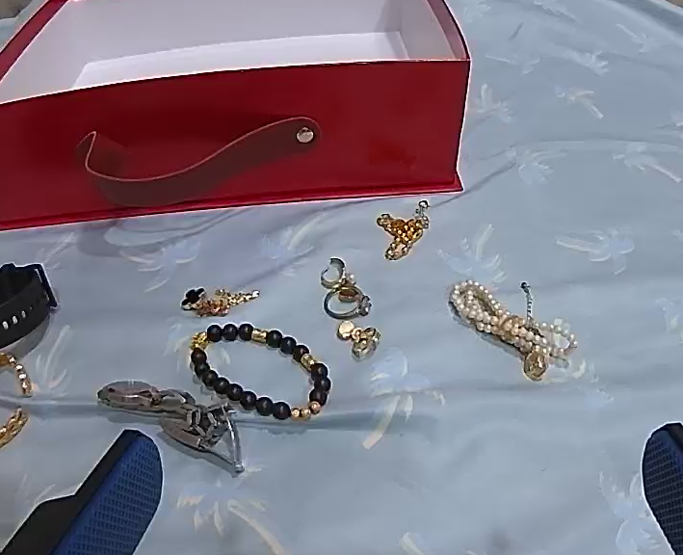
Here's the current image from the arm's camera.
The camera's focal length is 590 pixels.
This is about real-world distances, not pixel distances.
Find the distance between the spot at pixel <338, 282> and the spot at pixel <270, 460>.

4.3 in

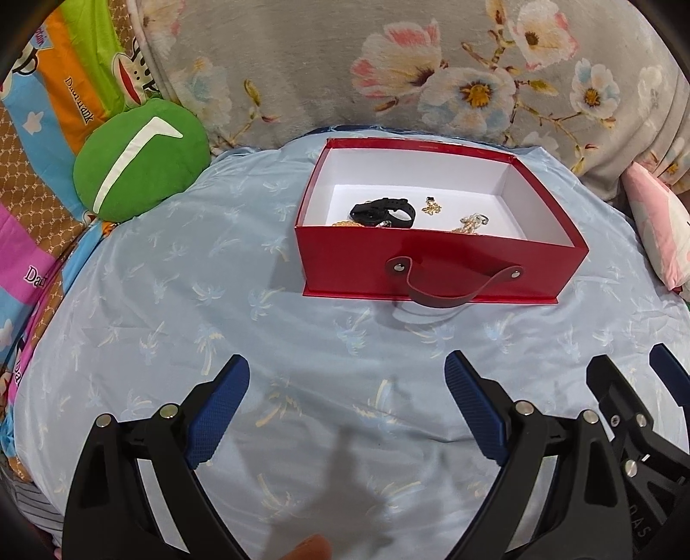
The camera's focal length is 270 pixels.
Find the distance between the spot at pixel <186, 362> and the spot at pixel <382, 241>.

9.3 in

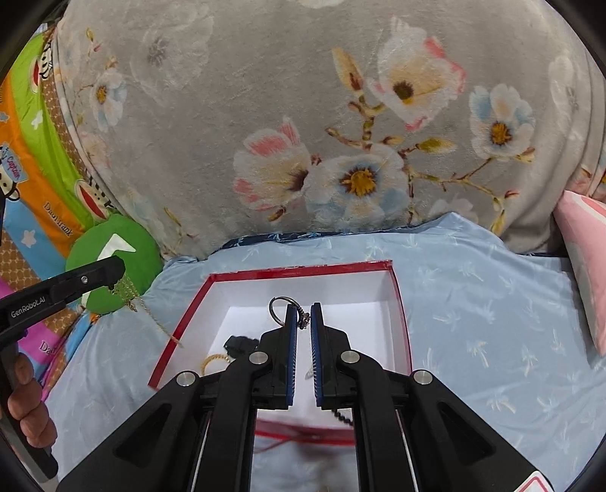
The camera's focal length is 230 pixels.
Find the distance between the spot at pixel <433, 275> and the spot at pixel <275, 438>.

14.7 in

